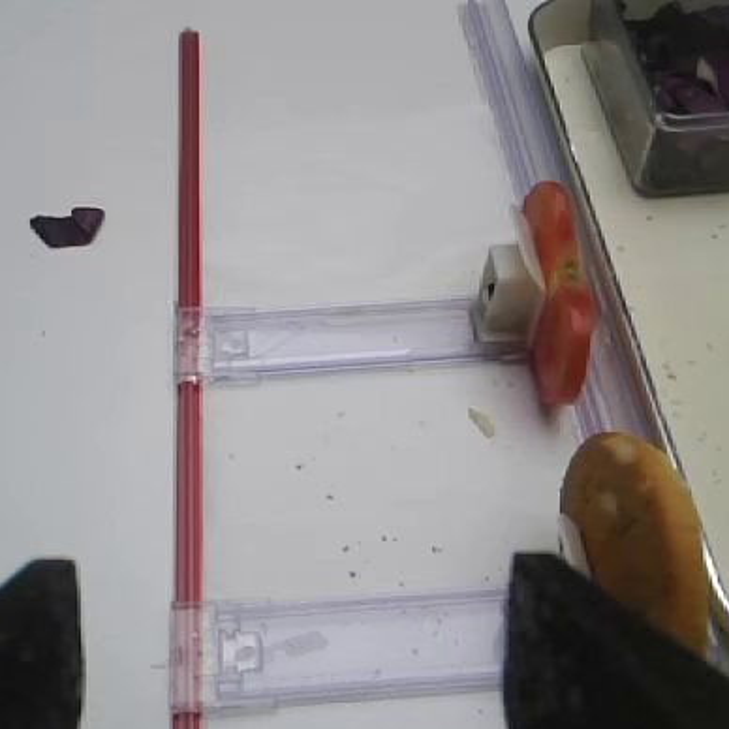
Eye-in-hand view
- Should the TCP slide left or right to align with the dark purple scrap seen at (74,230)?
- Left
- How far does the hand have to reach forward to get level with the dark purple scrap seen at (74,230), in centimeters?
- 34.9 cm
